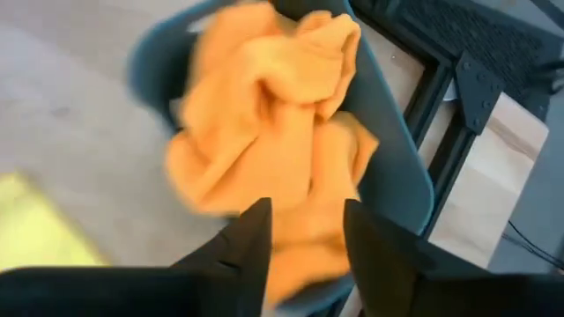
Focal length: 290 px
[request] Less than 8 cm between the lens and the orange cloth at (263, 151)? Yes or no?
[reply] no
